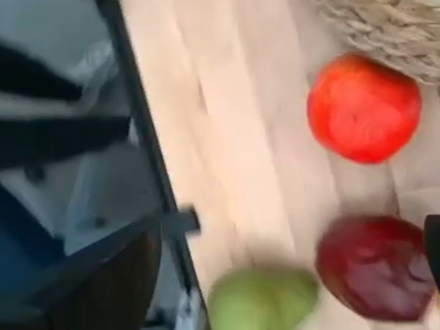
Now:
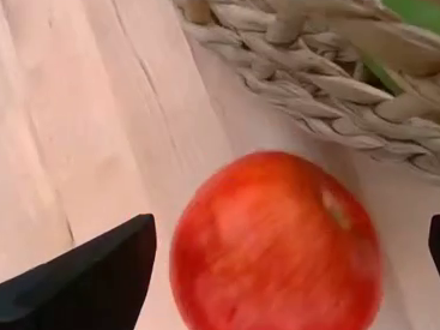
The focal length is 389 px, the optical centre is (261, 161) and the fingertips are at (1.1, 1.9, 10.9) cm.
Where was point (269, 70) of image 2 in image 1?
[337, 5]
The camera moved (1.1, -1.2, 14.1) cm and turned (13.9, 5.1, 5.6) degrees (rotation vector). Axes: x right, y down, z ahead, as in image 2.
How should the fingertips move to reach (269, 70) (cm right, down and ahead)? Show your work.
Same point in image 1: (337, 5)
Lens distortion: small, but the point shifts too little to triangulate reliably
Depth by eye ≈ 11.6 cm
Right of the camera = (x − centre x) × depth ÷ focal length = (269 − 261) × 11.6 ÷ 389 = 0.2 cm
Down from the camera = (y − centre y) × depth ÷ focal length = (70 − 161) × 11.6 ÷ 389 = -2.7 cm
Offset = (right, down, depth) − fingertips = (0.2, -2.7, 11.6) − (1.1, 1.9, 10.9) = (-0.9, -4.6, 0.7) cm
Between the fingers? no
